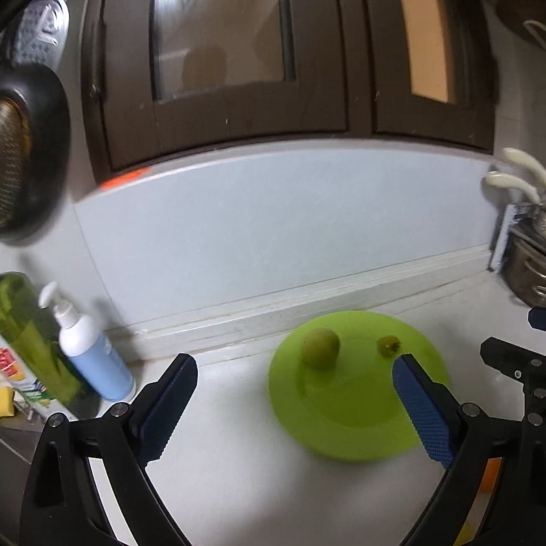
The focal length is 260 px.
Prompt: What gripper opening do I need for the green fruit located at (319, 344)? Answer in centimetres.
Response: 4.4 centimetres

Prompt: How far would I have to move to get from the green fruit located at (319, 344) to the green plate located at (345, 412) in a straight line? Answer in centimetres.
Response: 8.7 centimetres

